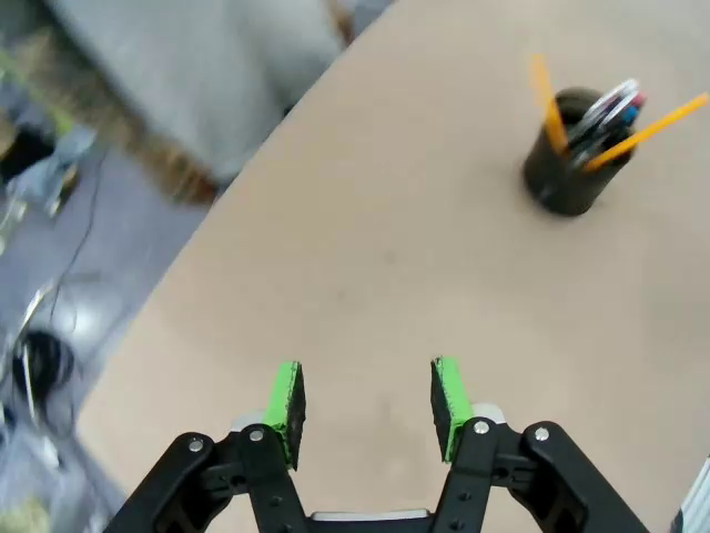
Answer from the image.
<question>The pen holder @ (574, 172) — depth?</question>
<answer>About 28.0 cm from the camera.</answer>
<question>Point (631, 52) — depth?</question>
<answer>About 40.4 cm from the camera.</answer>
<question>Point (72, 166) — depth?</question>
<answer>About 162.3 cm from the camera.</answer>
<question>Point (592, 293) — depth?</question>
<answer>About 32.9 cm from the camera.</answer>
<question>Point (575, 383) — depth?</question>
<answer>About 31.0 cm from the camera.</answer>
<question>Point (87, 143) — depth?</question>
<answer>About 165.8 cm from the camera.</answer>
